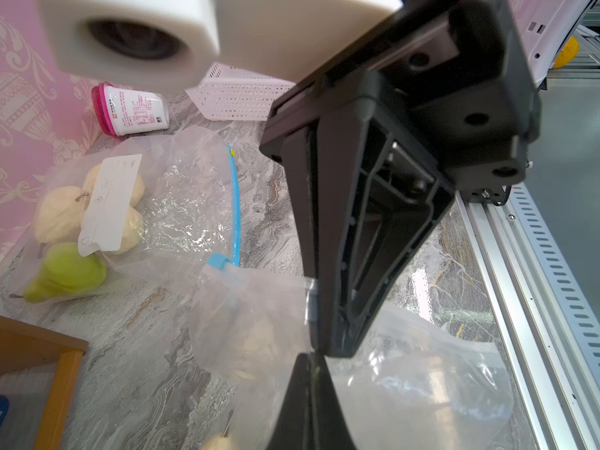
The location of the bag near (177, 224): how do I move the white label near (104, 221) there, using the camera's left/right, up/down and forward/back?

2.0 centimetres right, 0.5 centimetres down and 12.3 centimetres forward

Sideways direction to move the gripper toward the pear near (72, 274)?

left

